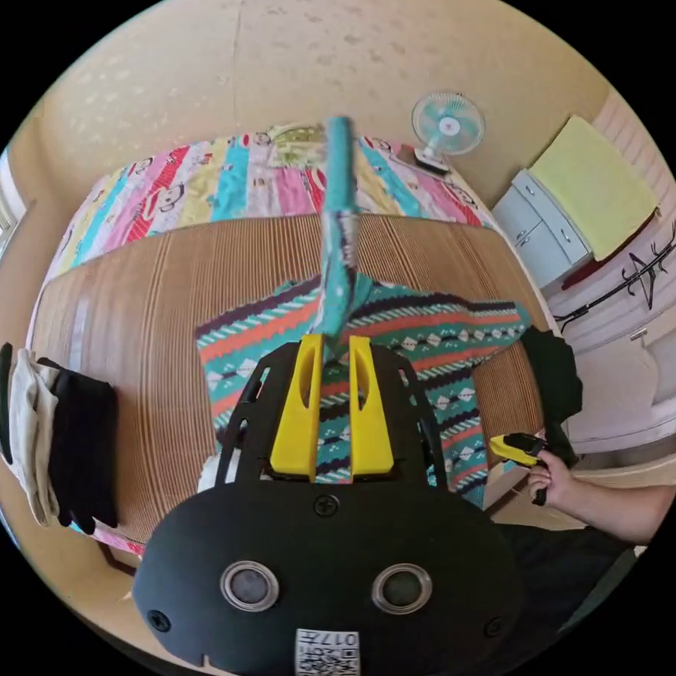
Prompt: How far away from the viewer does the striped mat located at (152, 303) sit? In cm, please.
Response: 37.9 cm

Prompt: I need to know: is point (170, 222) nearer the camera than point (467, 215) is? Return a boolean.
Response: true

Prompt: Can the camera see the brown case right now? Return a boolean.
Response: false

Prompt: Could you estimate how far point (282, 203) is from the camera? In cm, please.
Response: 57.4 cm

